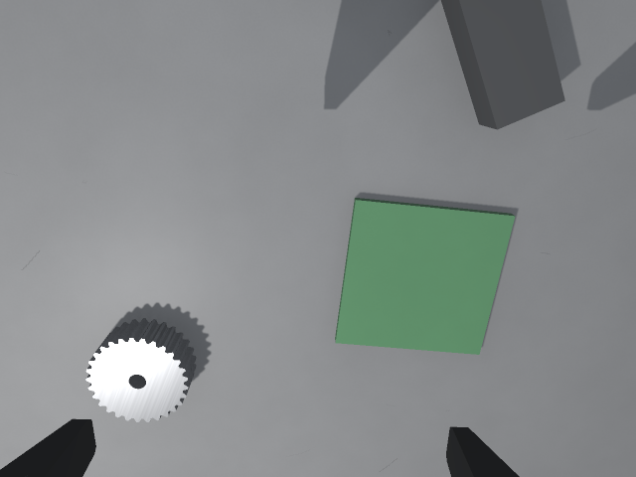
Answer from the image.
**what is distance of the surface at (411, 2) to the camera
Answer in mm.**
199

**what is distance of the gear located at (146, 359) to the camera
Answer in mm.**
230

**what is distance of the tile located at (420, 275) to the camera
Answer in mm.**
236

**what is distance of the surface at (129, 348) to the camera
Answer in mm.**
228

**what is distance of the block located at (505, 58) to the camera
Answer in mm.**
187

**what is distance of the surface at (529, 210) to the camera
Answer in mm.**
231

